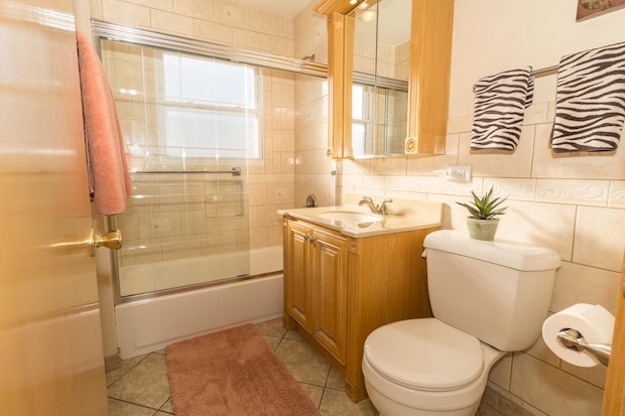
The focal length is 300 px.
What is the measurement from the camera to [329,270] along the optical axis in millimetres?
1548

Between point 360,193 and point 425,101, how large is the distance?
794mm

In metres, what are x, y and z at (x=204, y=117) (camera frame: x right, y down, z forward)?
(-0.92, -0.77, 2.54)

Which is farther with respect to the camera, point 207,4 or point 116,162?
point 207,4

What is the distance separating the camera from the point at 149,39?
1587mm

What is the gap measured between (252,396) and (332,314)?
0.55 m

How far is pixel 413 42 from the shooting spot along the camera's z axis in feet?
4.77

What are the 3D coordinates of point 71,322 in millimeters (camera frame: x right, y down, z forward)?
(-397, 189, 495)

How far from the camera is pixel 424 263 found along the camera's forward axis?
153cm

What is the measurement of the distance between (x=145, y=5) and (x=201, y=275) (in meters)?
2.06

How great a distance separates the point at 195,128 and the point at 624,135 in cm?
257

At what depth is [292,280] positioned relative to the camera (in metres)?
1.96

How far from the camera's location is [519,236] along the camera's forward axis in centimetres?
124

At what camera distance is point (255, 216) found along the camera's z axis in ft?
9.52

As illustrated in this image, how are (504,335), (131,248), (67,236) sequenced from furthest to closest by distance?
(131,248), (504,335), (67,236)

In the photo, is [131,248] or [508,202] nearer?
[508,202]

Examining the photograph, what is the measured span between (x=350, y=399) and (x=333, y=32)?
7.32ft

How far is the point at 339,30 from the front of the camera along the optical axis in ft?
6.65

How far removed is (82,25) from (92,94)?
0.58 meters

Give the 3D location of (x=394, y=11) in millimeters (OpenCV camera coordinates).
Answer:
(468, -1120, 1682)

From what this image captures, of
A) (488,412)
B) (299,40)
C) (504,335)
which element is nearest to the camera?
(504,335)

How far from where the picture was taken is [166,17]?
2304 mm
